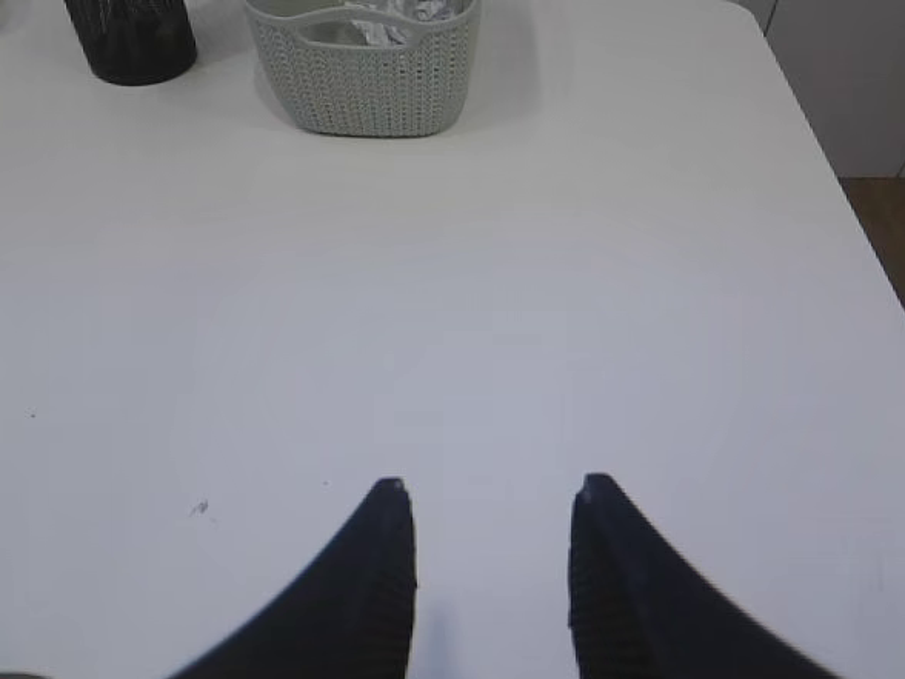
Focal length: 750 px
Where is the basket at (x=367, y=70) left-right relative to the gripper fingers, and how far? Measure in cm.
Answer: Left: 6.9 centimeters
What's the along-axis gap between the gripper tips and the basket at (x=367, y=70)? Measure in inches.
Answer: 16.3 inches
